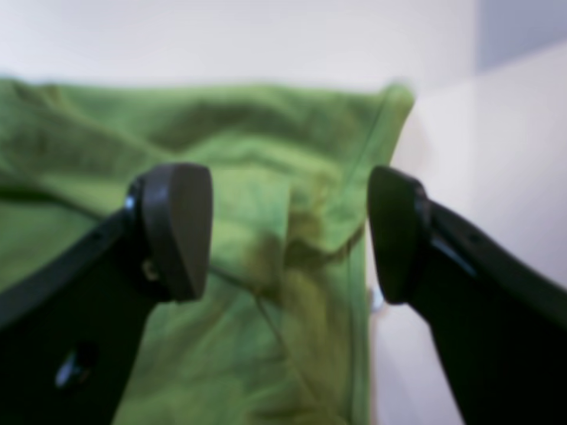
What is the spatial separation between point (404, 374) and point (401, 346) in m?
0.01

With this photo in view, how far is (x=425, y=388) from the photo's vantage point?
17.4cm

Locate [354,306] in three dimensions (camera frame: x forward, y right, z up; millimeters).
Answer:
(166, 37, -48)

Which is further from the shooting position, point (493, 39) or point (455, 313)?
point (493, 39)

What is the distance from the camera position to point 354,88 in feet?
0.63

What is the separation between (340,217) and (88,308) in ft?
0.40

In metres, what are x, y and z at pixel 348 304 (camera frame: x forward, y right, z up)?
(0.166, 0.034, -0.048)

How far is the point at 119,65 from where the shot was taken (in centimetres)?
17.4

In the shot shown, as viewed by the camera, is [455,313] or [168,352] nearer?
[455,313]

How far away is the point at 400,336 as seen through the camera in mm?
175

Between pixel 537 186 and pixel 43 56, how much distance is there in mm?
294

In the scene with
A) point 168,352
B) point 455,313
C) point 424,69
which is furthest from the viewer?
point 424,69

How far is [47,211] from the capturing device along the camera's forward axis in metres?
0.14

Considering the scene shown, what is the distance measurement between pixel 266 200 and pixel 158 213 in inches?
3.54

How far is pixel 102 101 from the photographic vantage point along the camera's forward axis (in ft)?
0.55

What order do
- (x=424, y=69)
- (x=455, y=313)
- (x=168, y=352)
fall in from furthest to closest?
(x=424, y=69)
(x=168, y=352)
(x=455, y=313)

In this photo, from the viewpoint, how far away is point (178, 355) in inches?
5.93

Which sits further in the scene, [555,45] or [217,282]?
[555,45]

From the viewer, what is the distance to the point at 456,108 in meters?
0.20

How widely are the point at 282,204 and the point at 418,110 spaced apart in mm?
107

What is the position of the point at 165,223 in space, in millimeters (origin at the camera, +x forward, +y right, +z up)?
(76, -27, -3)

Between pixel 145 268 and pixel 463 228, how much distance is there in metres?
0.08

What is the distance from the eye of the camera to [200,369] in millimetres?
152
